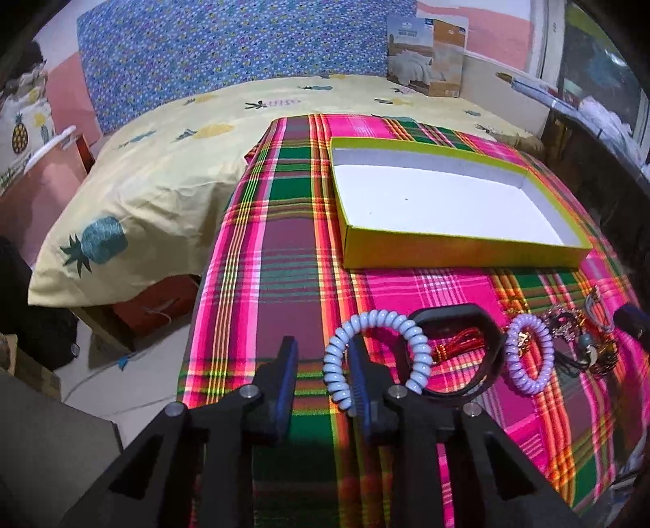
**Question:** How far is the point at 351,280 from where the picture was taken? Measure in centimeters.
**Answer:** Estimated at 15.4 cm.

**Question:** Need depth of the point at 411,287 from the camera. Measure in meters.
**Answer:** About 0.152 m from the camera.

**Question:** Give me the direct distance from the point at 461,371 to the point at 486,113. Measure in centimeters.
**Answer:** Straight line: 151.6 cm.

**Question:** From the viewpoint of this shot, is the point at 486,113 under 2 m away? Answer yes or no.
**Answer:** yes

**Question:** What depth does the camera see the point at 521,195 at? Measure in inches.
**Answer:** It's about 9.4 in away.

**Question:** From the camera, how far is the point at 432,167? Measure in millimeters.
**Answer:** It's roughly 245 mm from the lens.

